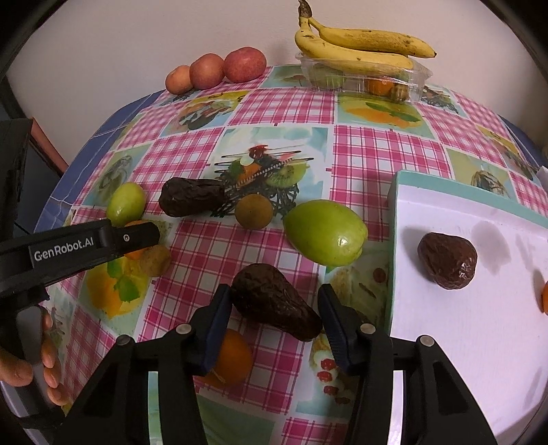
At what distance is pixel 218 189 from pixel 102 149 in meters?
0.403

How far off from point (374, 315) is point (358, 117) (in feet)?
0.656

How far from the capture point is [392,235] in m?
0.109

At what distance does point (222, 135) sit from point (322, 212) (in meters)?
0.169

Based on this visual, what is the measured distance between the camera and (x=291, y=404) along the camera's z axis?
0.097 m

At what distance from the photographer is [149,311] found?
139mm

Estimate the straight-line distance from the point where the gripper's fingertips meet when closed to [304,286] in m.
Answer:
0.020

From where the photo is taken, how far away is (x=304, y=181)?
17.0 cm

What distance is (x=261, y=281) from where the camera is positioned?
0.106m

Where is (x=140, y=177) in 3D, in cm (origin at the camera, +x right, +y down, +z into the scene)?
(-16.9, -7.4, 22.2)

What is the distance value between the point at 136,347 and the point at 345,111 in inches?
10.70

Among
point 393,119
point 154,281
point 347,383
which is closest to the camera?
point 347,383

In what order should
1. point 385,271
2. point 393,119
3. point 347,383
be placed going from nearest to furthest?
point 347,383 < point 385,271 < point 393,119

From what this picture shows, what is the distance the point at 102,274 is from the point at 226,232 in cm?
15.0

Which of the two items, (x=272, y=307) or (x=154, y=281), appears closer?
(x=272, y=307)

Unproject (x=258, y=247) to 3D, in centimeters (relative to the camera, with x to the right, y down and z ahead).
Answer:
(-1.1, 0.9, 15.0)

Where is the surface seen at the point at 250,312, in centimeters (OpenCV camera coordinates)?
(-1.2, 4.1, 10.6)

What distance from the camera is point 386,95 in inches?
8.34

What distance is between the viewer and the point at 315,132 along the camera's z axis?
19.2 centimetres

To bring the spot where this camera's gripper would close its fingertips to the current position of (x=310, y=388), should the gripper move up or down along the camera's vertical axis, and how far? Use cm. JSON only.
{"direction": "down", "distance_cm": 5.5}

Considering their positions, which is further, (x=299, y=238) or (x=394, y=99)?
(x=394, y=99)

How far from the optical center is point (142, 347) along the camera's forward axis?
0.062 m

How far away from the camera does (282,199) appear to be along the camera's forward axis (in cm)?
16.6

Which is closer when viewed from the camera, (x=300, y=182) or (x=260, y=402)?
(x=260, y=402)

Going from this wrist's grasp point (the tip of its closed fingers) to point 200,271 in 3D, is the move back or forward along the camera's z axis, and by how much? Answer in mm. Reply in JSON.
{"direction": "forward", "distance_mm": 19}

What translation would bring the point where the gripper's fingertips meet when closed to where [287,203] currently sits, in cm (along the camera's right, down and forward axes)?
(1.0, -6.1, 3.4)

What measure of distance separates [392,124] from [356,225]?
16.2 cm
